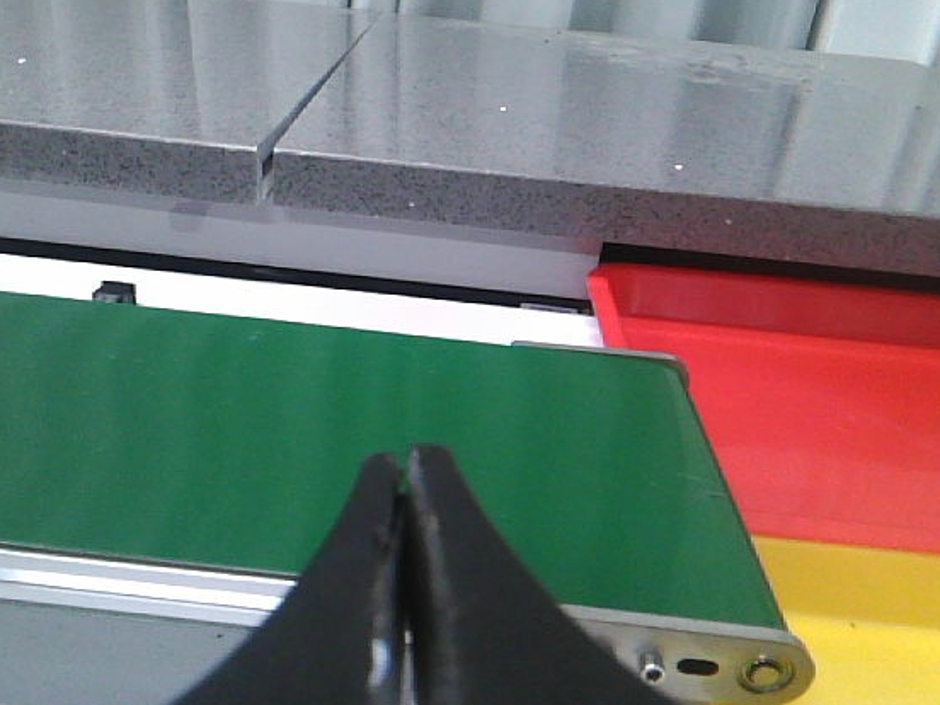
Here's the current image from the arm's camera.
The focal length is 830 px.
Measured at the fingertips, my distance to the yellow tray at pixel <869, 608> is 11 inches.
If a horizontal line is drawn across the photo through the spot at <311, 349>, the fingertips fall below it.
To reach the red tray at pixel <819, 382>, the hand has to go right.
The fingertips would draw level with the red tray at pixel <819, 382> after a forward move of 13 inches.
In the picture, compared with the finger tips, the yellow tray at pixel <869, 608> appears lower.
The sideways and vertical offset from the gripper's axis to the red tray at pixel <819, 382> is 10 inches to the right and 6 inches down.
